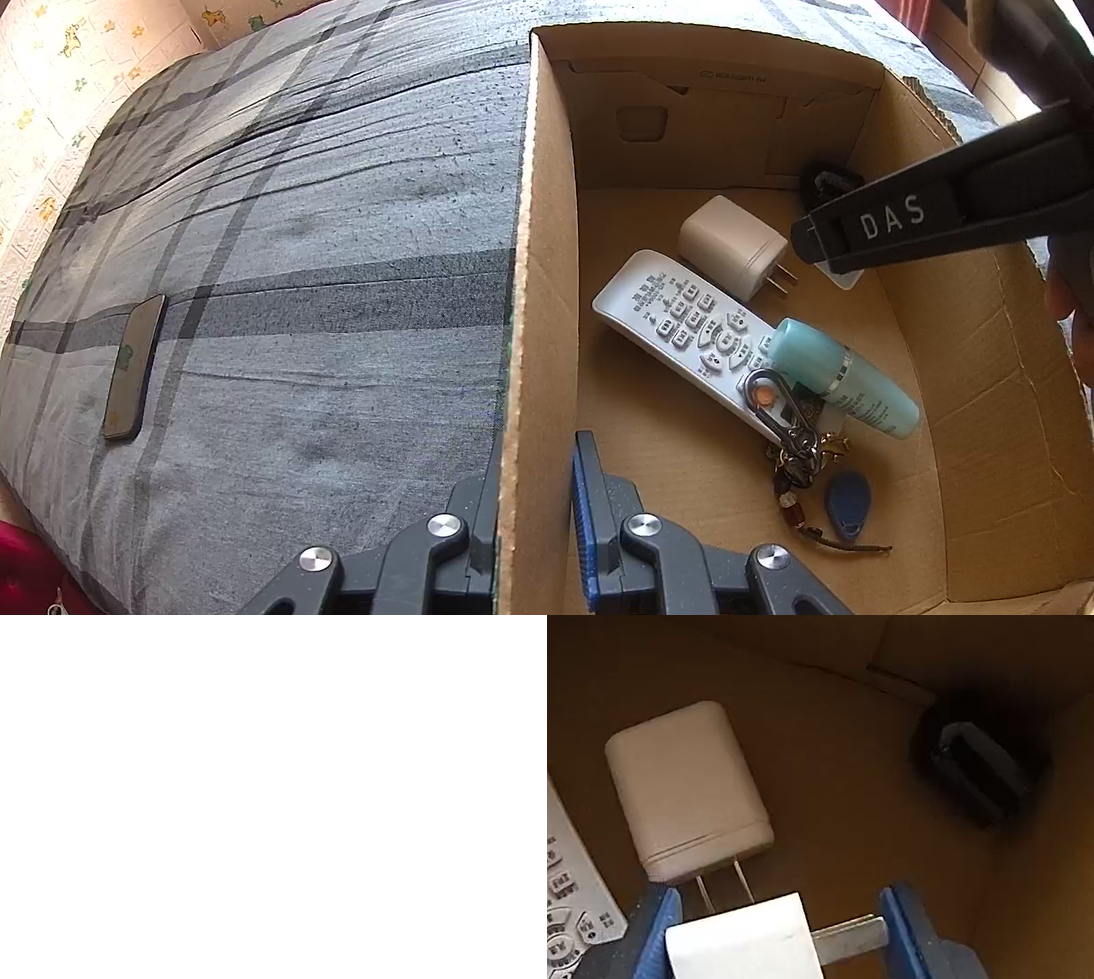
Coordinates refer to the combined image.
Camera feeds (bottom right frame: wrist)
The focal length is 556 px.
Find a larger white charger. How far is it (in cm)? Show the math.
Pixel: (689, 797)
Opposite edges: (658, 717), (715, 868)
Apparent size = sqrt((715 - 658)^2 + (868 - 717)^2) = 161 px
Physical size: about 5.1 cm
Distance = focal length * physical size / apparent size = 556 * 5.1 / 161 = 17.6 cm
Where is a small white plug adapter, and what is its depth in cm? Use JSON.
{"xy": [748, 976], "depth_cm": 9.6}
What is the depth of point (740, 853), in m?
0.164
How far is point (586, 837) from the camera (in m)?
0.186
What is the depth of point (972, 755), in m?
0.174
